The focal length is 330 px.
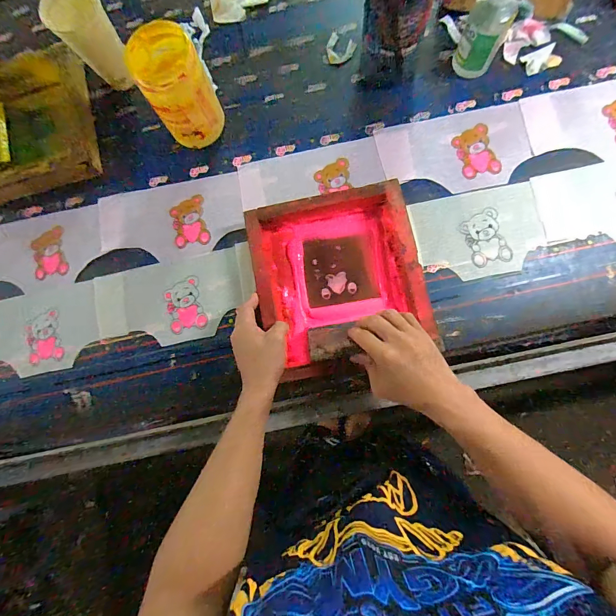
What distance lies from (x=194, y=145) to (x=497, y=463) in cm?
61.9

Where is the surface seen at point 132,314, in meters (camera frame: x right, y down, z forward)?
(-0.284, 0.010, 0.541)

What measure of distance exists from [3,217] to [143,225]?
10.65 inches

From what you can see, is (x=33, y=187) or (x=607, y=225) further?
(x=33, y=187)

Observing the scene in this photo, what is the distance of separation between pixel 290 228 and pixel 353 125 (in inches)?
8.22

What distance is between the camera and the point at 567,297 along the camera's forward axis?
491mm

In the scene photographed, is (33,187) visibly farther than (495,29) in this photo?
Yes

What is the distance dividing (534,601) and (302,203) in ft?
1.622

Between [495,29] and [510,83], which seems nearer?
[495,29]

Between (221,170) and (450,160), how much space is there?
379 millimetres

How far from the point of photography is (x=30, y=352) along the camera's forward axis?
54.2 cm

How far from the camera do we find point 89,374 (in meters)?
0.537

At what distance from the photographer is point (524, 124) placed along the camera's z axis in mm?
531

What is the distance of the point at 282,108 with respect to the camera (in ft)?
1.893

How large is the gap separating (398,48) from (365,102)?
0.083m

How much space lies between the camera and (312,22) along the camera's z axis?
597mm

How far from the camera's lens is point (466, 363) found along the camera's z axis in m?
0.502

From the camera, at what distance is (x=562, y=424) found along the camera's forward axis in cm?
136.5

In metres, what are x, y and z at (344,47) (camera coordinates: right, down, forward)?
(0.063, -0.448, 0.575)

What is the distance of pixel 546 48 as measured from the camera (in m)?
0.539

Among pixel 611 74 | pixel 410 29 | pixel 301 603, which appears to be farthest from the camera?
pixel 611 74

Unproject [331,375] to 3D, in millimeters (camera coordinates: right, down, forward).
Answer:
(32, 93, 462)

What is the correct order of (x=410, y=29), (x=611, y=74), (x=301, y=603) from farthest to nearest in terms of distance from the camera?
(x=611, y=74), (x=410, y=29), (x=301, y=603)
